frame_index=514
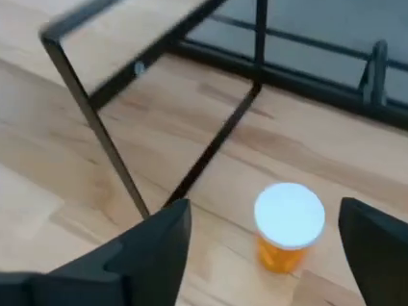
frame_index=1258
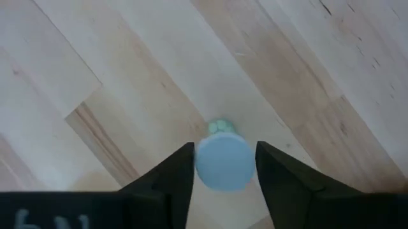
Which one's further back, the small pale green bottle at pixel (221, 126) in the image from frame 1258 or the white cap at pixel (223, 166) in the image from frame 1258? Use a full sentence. Of the two, the small pale green bottle at pixel (221, 126) in the image from frame 1258 and the white cap at pixel (223, 166) in the image from frame 1258, the farther is the small pale green bottle.
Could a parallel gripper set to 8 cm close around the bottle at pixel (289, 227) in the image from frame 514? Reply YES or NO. YES
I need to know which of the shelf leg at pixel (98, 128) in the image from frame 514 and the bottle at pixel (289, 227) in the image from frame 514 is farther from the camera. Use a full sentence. Given the shelf leg at pixel (98, 128) in the image from frame 514 and the bottle at pixel (289, 227) in the image from frame 514, the farther one from the lens is the bottle.
